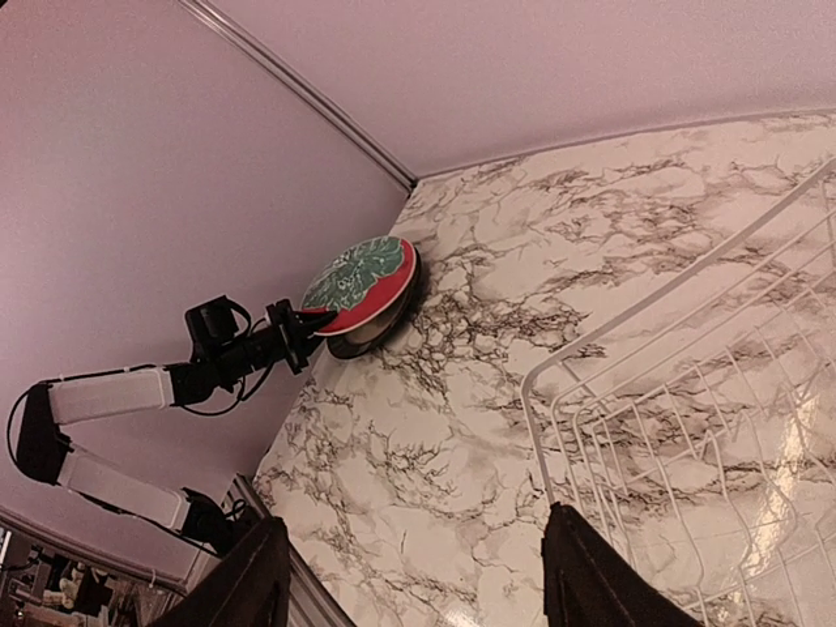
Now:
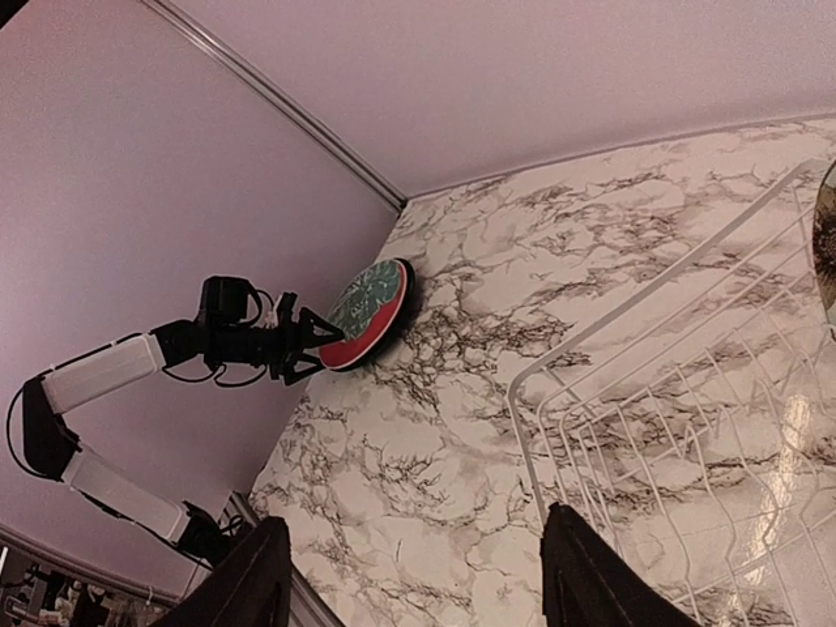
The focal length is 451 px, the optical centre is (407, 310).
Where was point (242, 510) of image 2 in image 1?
[246, 493]
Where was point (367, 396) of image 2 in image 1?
[374, 381]
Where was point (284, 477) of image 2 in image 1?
[288, 461]
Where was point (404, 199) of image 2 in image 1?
[414, 179]
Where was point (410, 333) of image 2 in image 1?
[419, 317]
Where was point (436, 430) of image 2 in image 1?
[445, 419]
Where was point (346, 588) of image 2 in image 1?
[350, 578]
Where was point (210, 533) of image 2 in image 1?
[213, 516]
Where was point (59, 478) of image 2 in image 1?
moved
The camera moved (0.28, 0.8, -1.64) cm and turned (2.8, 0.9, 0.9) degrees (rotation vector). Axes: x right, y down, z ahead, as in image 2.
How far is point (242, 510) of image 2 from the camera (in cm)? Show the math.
Same point in image 1: (246, 493)
Lens distortion: too large to triangulate
Estimated depth: about 75.1 cm
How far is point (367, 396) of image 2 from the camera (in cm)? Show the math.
Same point in image 1: (374, 381)
Lens distortion: small
Corrected for the turn = (374, 381) rotated by (-2.8, -0.9, -0.9) degrees = (368, 404)
Parallax in y = 404 - 396 = 8 px, too small to triangulate
Estimated depth: about 66.8 cm
